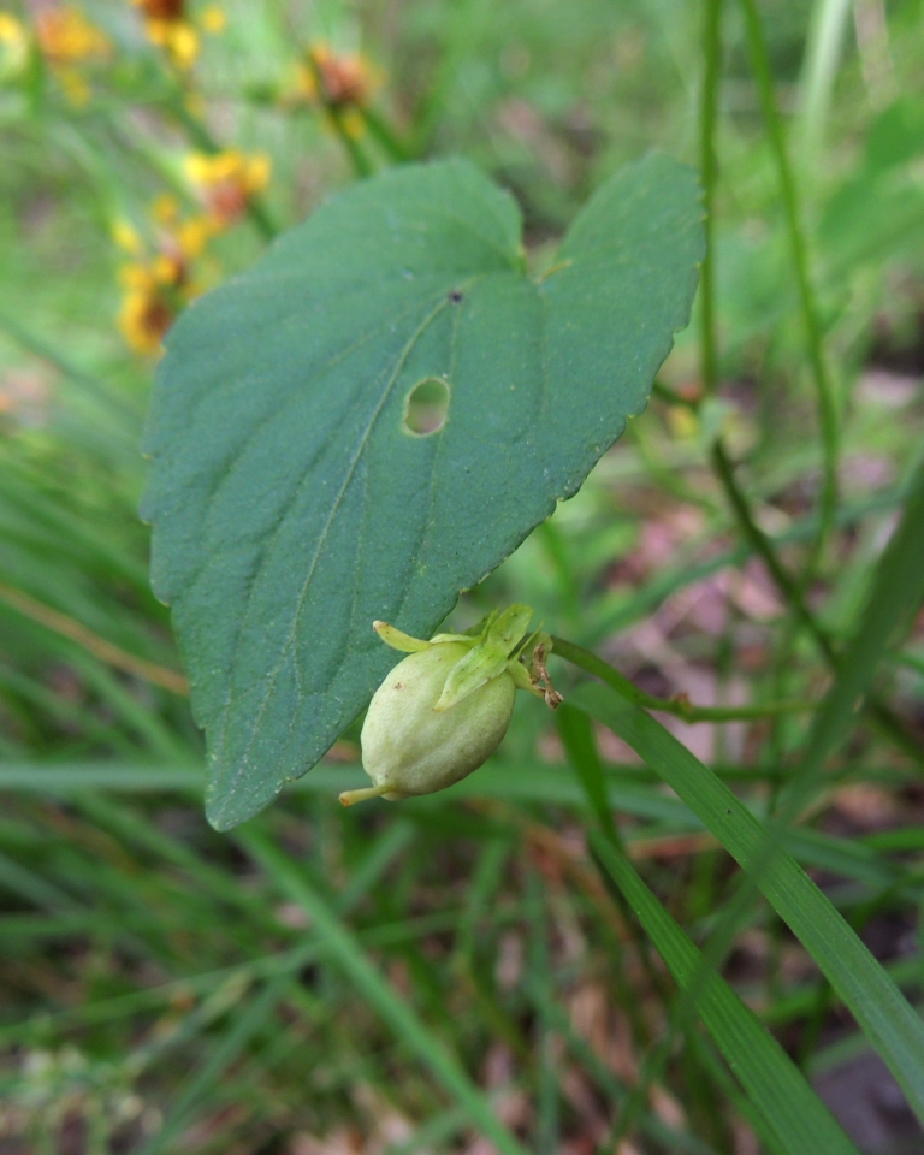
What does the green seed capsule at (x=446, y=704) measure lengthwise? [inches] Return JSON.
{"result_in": 0.5}

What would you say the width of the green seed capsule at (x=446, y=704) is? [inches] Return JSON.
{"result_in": 0.4}

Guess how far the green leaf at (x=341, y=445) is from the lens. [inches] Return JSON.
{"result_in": 2.9}

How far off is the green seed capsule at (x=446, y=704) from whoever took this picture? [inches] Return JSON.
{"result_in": 2.5}

